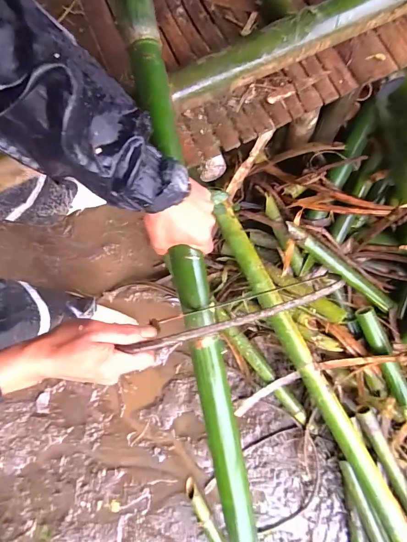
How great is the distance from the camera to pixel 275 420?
1.022 meters

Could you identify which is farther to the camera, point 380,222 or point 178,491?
point 178,491

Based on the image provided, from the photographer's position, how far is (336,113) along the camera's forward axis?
83.8cm

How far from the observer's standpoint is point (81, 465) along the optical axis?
1.049 m

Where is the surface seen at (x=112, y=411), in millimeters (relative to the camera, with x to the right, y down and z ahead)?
(-276, 424, 1073)

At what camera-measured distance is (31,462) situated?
106.1 cm

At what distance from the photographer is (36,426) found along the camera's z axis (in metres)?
1.073

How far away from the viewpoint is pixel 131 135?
372 mm

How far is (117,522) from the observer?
3.352ft

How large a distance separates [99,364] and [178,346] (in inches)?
27.64

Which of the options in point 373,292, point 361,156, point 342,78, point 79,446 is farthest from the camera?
point 79,446

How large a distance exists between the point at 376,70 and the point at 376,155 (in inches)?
12.59

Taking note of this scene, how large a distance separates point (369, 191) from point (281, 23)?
0.532 metres

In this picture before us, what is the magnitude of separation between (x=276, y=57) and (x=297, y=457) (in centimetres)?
98.6

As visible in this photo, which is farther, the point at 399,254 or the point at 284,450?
the point at 284,450

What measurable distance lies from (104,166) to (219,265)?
718mm

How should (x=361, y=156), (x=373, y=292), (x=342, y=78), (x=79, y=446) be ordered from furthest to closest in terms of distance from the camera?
(x=79, y=446) > (x=373, y=292) > (x=361, y=156) > (x=342, y=78)

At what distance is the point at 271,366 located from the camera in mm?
1027

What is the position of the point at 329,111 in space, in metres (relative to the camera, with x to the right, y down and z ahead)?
(0.300, -0.380, 0.849)

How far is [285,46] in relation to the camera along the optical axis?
20.79 inches

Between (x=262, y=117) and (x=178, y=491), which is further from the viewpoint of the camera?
(x=178, y=491)

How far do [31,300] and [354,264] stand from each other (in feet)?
2.628

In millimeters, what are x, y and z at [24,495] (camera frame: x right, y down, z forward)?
(-523, 657, 1040)
